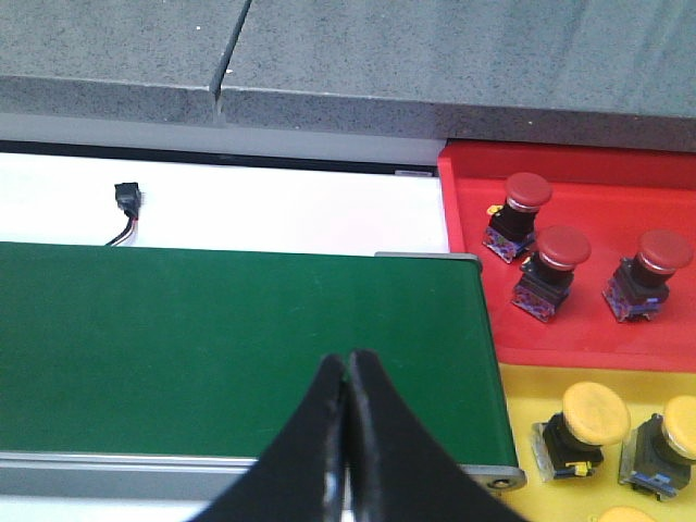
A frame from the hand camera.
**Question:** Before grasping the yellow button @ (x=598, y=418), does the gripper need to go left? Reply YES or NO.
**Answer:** NO

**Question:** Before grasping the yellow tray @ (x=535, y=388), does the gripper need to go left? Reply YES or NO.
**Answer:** NO

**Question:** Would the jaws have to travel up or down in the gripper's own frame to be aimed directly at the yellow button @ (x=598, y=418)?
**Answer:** down

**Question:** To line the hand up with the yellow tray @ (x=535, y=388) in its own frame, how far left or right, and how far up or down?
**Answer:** 13.3 cm to the right, 16.0 cm down

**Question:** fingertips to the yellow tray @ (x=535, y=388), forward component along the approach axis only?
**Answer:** roughly 23.2 cm

